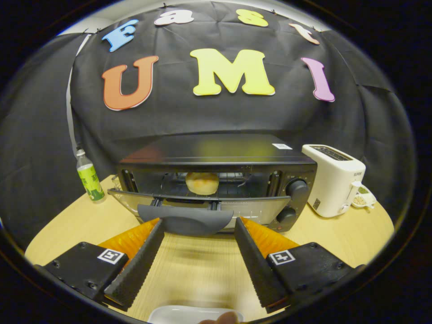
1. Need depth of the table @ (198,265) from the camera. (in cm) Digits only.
19.8
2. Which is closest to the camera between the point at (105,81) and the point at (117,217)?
point at (117,217)
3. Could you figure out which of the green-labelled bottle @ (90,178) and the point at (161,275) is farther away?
green-labelled bottle @ (90,178)
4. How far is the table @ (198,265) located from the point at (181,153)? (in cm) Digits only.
23.1
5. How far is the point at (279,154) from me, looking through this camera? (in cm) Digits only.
22.1
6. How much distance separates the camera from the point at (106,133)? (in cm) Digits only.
54.0
